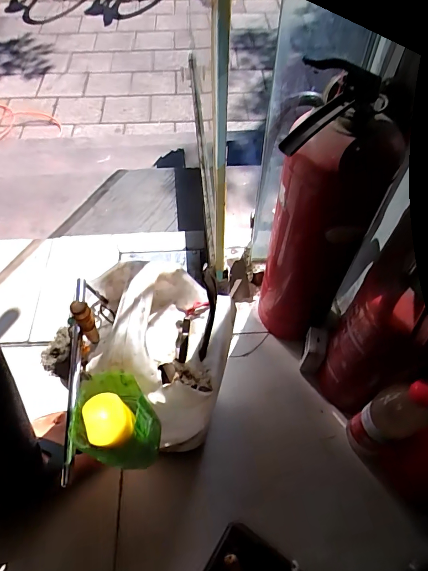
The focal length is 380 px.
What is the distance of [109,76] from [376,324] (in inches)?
88.91

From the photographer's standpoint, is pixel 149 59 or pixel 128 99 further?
pixel 149 59

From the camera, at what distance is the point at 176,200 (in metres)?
0.945

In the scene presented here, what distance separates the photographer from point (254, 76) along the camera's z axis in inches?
85.16

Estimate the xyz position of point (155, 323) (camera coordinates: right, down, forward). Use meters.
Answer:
(-0.066, 0.043, 0.417)

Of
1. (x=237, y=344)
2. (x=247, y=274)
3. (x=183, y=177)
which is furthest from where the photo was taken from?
(x=183, y=177)

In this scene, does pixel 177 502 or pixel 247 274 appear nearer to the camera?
pixel 177 502

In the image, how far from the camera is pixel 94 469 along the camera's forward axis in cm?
57.6

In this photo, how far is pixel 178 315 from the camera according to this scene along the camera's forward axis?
1.442ft

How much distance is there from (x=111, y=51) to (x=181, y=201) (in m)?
1.990

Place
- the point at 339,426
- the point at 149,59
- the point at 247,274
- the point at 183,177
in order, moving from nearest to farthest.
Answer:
the point at 339,426 → the point at 247,274 → the point at 183,177 → the point at 149,59

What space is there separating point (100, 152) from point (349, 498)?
1160mm

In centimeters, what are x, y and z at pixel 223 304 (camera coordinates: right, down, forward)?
(1.2, 2.3, 45.6)

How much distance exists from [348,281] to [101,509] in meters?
0.503

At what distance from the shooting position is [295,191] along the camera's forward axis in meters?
0.464

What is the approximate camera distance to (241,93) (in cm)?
210.0

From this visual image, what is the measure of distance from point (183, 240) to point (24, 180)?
0.487 metres

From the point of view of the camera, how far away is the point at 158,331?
1.366ft

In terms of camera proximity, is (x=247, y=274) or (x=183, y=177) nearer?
(x=247, y=274)

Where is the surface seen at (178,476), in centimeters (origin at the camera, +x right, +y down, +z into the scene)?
(-5.4, 29.2, 57.3)

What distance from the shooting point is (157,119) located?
1901mm

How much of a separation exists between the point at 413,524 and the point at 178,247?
63.1 cm

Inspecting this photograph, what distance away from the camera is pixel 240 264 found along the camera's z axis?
80.6cm
